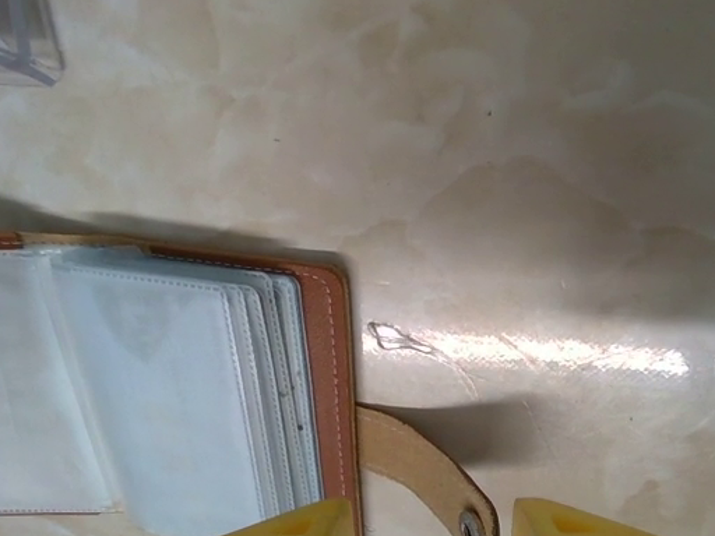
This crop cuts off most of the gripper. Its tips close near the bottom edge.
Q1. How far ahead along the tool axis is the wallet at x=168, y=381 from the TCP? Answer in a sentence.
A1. In the gripper's forward direction, the gap from the tips to the wallet at x=168, y=381 measures 6.0 cm.

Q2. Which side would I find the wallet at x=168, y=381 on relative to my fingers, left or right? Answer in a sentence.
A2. For alignment with the wallet at x=168, y=381, the direction of travel is left.

